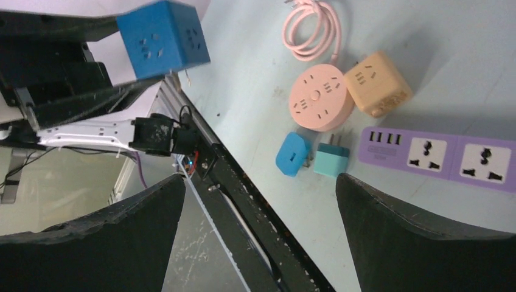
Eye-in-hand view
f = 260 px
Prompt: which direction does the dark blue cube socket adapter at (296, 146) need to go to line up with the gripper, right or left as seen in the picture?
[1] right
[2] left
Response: 2

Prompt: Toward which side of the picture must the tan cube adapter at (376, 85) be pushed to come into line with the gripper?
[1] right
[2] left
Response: 2

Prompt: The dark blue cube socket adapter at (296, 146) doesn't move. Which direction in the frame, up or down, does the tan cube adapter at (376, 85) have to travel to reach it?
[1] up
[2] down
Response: 2

